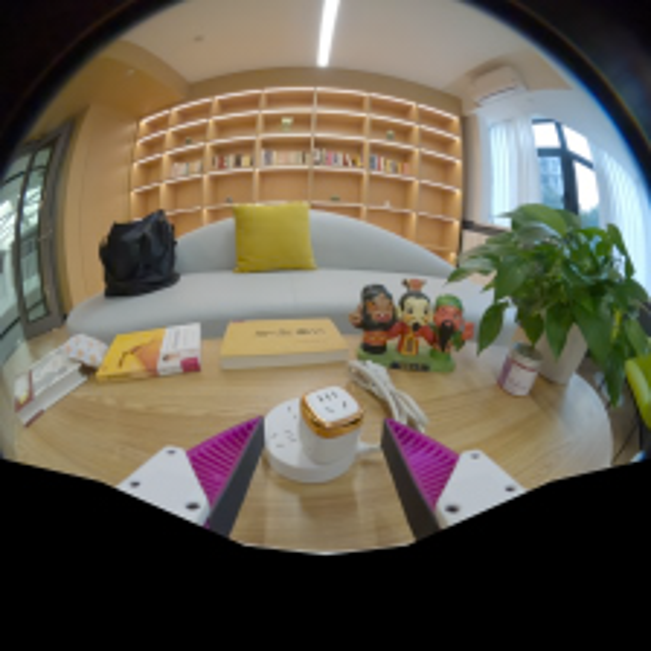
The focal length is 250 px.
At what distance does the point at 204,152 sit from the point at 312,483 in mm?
2919

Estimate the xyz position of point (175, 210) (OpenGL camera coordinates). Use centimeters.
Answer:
(-165.6, 125.6, -223.5)

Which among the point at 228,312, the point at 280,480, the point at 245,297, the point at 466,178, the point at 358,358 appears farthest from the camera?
the point at 466,178

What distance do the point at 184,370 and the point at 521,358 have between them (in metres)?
0.524

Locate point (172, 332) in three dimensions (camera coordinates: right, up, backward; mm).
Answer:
(-294, -16, -425)

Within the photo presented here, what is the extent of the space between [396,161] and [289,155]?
1.194 metres

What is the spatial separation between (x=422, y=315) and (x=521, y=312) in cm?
19.1

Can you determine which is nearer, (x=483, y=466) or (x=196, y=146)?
(x=483, y=466)

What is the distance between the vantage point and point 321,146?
2.237m

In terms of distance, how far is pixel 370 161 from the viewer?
2.313m

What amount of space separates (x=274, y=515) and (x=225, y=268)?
1.247 meters

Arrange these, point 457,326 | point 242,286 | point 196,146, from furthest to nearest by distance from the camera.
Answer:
point 196,146, point 242,286, point 457,326

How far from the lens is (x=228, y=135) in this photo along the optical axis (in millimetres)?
2062

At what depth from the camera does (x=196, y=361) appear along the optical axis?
1.155ft

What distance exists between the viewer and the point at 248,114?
1.834 metres

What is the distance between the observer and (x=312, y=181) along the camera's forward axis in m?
2.374

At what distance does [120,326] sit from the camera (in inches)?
23.69

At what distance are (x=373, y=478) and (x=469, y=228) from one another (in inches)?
119.90

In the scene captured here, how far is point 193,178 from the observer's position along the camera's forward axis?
2.143 meters

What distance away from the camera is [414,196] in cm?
239.8

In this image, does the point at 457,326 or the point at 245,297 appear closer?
the point at 457,326

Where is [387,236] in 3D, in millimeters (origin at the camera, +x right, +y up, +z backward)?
(348, 491, -1340)

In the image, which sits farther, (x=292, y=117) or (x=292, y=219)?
(x=292, y=117)
